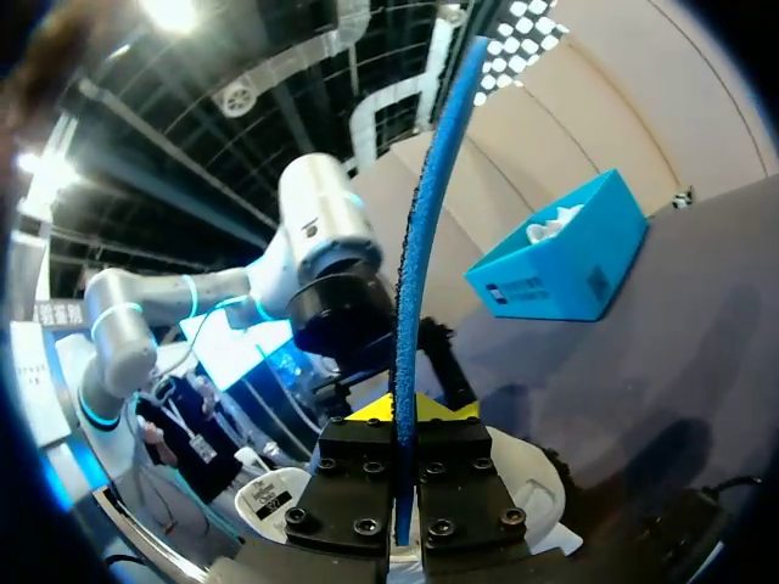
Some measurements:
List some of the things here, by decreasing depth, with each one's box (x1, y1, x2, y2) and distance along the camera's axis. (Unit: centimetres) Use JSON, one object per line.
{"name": "white cloth", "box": [526, 204, 583, 243], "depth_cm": 57.7}
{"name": "blue box", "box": [465, 170, 648, 321], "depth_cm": 29.7}

